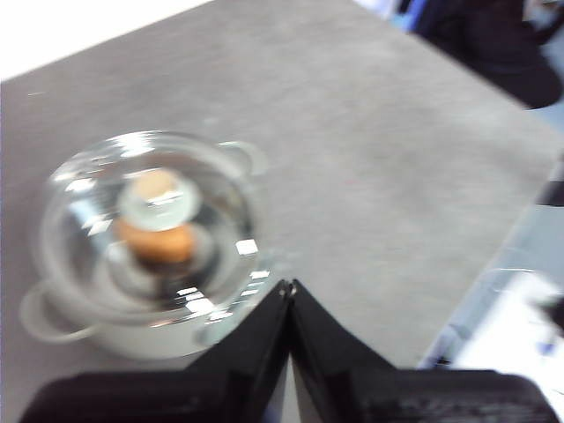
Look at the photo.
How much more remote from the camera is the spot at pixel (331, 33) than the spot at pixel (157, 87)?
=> 17.7 centimeters
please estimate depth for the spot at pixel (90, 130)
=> 65.1 centimeters
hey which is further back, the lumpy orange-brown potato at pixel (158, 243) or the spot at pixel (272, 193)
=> The spot at pixel (272, 193)
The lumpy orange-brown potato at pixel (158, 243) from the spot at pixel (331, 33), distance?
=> 67.1 centimeters
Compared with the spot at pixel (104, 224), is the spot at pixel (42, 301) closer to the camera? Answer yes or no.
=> Yes
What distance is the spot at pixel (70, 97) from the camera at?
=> 68.4 centimeters
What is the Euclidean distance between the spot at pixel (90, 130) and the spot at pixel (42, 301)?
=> 34.9 centimeters
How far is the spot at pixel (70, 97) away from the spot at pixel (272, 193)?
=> 38.6 centimeters
